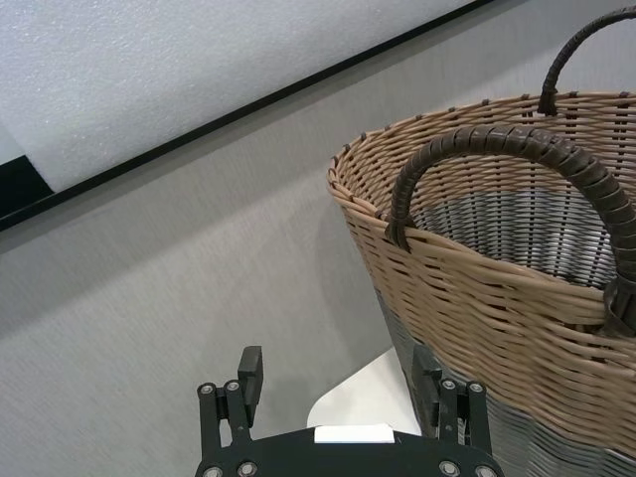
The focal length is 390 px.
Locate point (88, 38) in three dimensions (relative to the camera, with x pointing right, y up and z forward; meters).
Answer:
(-0.227, 0.206, 0.390)

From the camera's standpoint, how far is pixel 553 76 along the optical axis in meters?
0.41

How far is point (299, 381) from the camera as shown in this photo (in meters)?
0.71

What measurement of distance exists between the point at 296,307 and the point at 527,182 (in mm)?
385

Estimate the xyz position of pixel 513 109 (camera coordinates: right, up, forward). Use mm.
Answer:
(231, 154, 449)

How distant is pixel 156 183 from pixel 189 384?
1.049ft

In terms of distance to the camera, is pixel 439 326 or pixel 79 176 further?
pixel 79 176

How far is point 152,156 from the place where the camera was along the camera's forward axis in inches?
17.69

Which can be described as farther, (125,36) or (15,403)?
(15,403)

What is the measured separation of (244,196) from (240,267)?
0.11 m

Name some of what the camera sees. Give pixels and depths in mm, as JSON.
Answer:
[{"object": "handle", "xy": [517, 149], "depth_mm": 158}]

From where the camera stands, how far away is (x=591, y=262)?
48.7 centimetres

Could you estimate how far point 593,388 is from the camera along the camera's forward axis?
0.698 feet

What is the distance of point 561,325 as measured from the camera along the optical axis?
205 millimetres

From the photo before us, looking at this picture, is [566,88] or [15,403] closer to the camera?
[15,403]

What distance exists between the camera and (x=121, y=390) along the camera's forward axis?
1.844ft

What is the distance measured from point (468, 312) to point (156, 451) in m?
0.59

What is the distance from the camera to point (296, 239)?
0.60 meters
